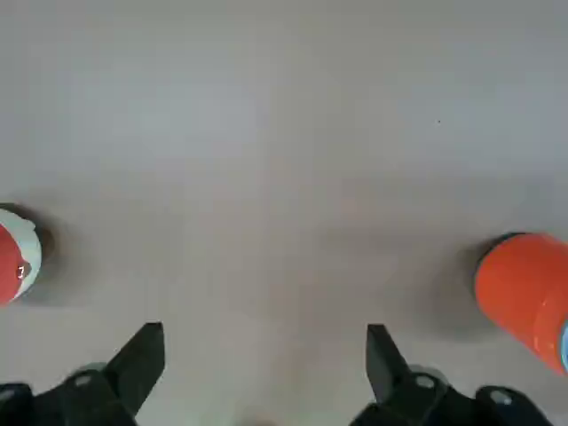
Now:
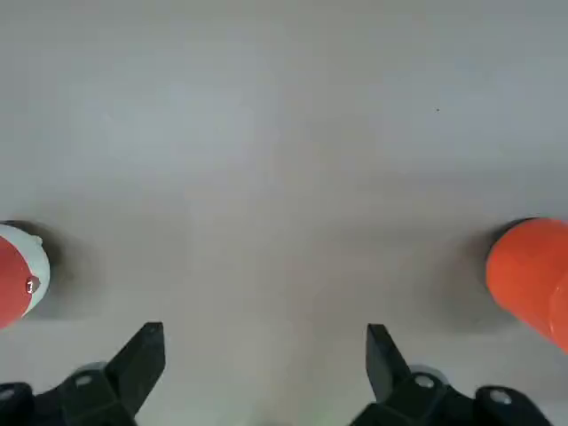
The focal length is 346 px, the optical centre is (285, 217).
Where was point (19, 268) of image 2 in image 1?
[11, 253]
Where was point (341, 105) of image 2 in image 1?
[345, 109]
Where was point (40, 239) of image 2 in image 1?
[33, 223]
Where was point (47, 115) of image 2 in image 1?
[48, 99]
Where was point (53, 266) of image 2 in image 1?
[45, 251]
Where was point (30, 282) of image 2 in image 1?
[21, 267]
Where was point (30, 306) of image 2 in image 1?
[20, 291]
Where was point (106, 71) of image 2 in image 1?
[111, 59]
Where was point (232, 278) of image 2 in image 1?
[225, 274]
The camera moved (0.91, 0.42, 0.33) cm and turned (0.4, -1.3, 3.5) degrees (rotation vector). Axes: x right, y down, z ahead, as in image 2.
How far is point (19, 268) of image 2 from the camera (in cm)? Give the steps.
Match in image 1: (11, 253)
Lens distortion: small
Without the rotation = (11, 253) rotated by (-0.4, 1.3, -3.5) degrees = (26, 271)
Parallax in x = 26 - 19 = 7 px, too small to triangulate
Depth by eye ~ 55.8 cm
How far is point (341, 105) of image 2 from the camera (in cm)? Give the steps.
Match in image 1: (345, 109)
Lens distortion: small
Without the rotation = (345, 109) rotated by (-0.4, 1.3, -3.5) degrees = (346, 108)
Parallax in x = 346 - 341 = 5 px, too small to triangulate
Depth by eye ~ 57.8 cm
